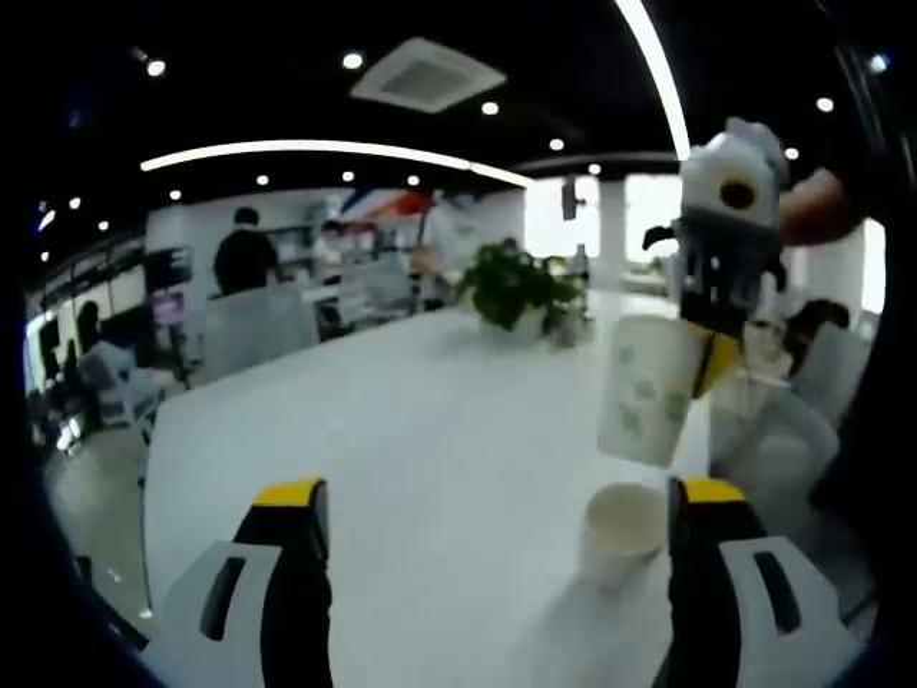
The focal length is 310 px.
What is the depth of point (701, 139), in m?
2.665
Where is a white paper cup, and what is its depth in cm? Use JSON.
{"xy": [656, 350], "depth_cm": 15.4}
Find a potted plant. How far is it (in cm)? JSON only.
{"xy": [510, 285], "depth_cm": 80.7}
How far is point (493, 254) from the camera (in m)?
0.902
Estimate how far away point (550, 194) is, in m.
5.123
